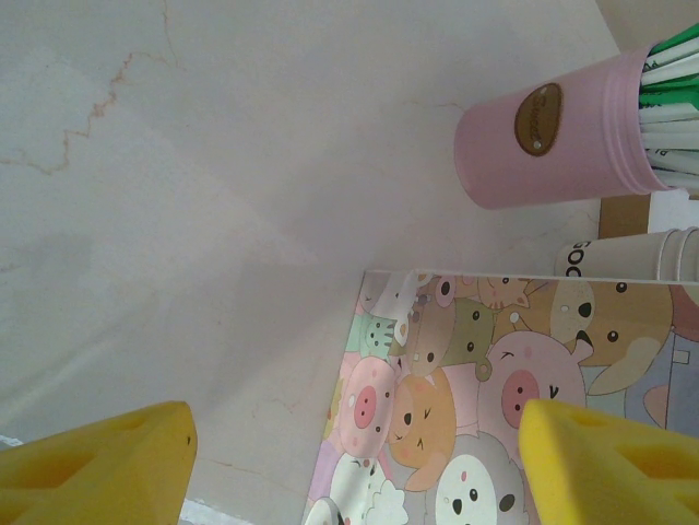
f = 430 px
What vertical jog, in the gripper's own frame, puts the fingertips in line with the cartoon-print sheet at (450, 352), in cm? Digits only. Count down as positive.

8.2

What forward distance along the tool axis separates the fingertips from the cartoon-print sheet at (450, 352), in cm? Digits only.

13.1

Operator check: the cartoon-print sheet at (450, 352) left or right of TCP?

right

